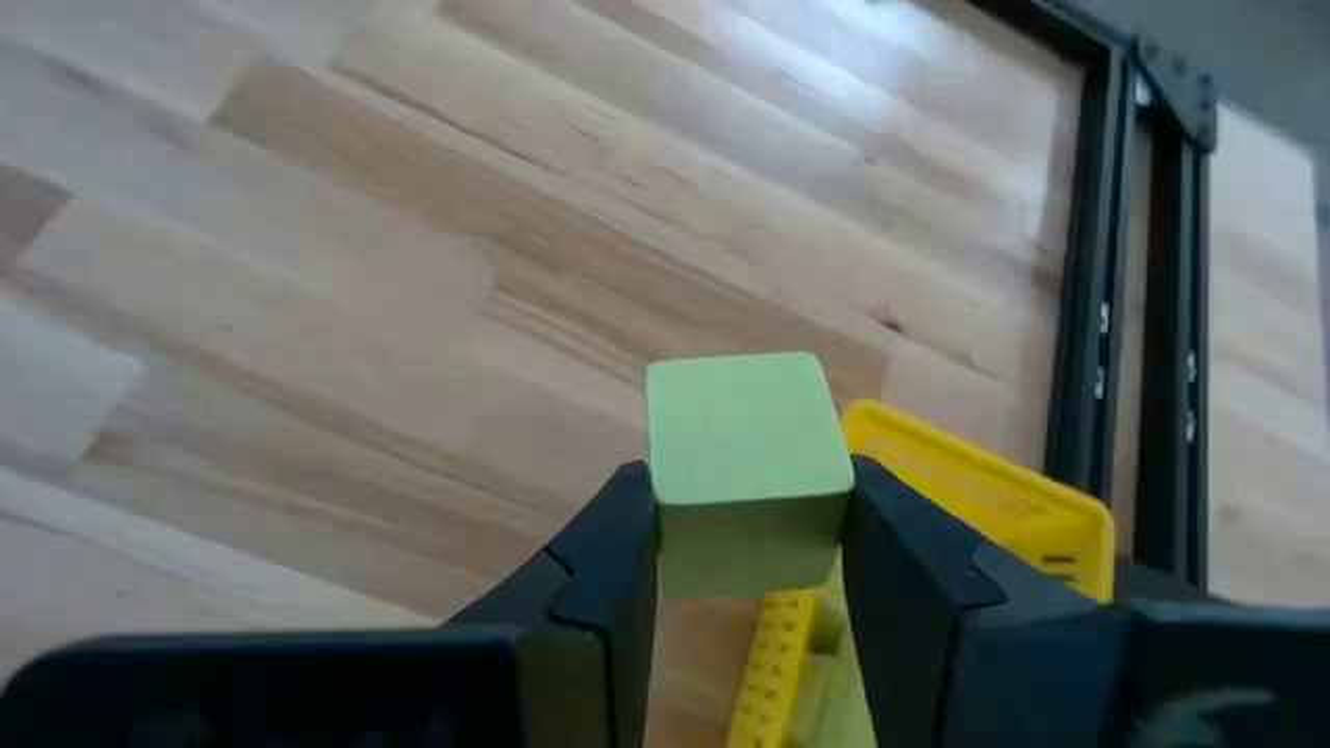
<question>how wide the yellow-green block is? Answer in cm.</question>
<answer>Approx. 2.9 centimeters.</answer>
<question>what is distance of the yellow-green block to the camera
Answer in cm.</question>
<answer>Approx. 9.9 centimeters.</answer>
